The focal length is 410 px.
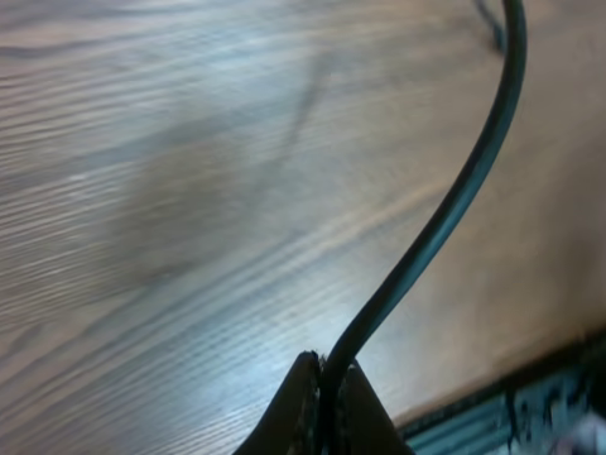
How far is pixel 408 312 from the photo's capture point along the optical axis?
0.334 metres

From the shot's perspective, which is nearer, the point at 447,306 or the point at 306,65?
the point at 306,65

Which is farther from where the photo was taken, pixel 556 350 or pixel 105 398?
pixel 556 350

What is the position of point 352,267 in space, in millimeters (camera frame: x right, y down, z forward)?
(39, 31, 314)

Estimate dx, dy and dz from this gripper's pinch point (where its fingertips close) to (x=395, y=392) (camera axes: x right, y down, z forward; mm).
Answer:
(75, 110, 257)

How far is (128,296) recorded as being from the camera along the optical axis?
0.283m

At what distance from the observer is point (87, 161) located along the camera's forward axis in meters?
0.258

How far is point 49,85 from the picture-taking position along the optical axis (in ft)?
0.801

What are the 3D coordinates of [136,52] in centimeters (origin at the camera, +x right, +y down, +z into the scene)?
(-9.8, -10.4, 24.9)

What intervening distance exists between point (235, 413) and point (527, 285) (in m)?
0.272

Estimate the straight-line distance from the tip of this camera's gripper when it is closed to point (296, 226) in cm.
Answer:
20.4

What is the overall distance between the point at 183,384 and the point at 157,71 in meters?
0.217

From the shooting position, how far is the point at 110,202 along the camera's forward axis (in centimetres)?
26.6

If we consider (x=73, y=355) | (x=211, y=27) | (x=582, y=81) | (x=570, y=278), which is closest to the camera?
(x=211, y=27)

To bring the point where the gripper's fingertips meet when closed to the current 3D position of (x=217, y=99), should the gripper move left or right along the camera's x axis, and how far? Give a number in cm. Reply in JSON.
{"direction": "left", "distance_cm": 5.9}

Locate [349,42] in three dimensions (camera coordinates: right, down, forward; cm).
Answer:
(3.1, -12.4, 27.2)

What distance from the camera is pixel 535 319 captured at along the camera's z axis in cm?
36.6

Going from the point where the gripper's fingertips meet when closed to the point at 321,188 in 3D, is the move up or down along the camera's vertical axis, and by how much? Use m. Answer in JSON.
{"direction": "up", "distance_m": 0.061}

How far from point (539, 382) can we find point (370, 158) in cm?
25.9

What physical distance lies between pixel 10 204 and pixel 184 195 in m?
0.099

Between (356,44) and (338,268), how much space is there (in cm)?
15.9

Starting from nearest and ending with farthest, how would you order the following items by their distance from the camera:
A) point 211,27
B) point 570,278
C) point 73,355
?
1. point 211,27
2. point 73,355
3. point 570,278

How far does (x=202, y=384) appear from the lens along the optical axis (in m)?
0.310

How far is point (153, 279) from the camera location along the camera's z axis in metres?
0.284

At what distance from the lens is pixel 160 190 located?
0.271 metres

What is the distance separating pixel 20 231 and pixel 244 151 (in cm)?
14.4

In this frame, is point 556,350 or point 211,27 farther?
point 556,350
